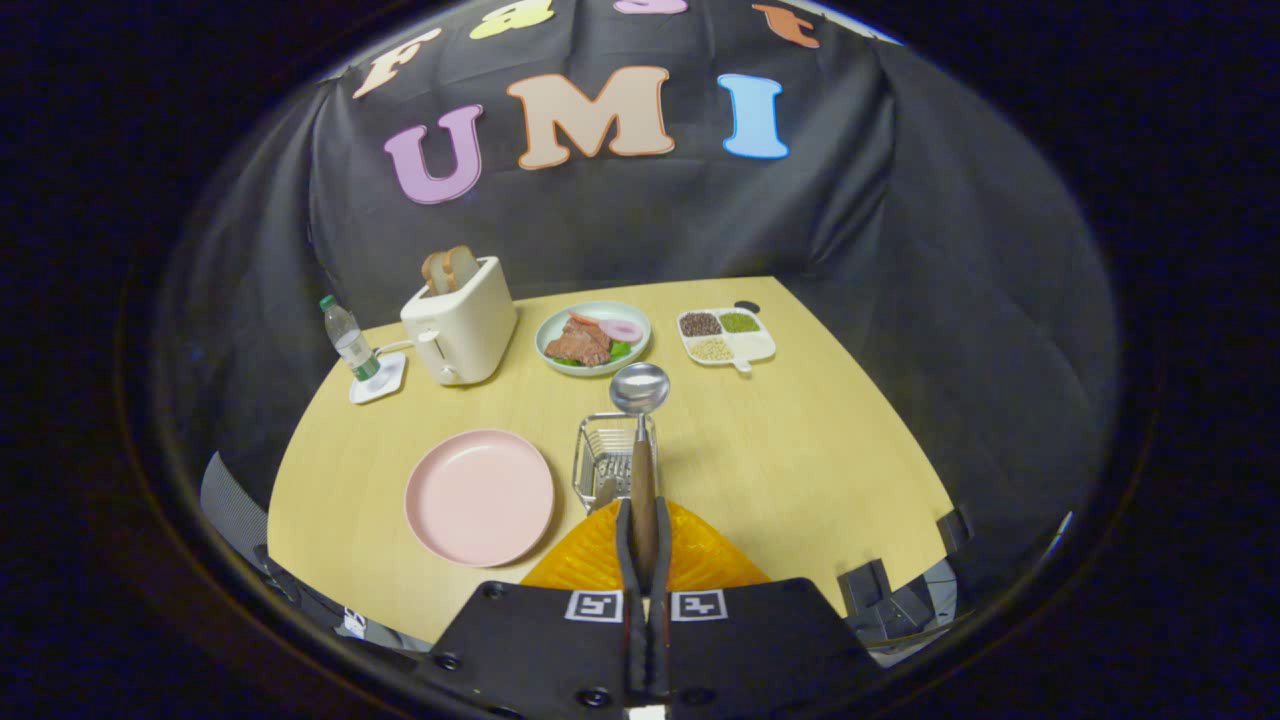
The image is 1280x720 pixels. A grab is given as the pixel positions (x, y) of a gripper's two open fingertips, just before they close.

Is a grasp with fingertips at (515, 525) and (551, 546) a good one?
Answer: Yes

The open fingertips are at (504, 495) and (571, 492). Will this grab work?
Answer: Yes

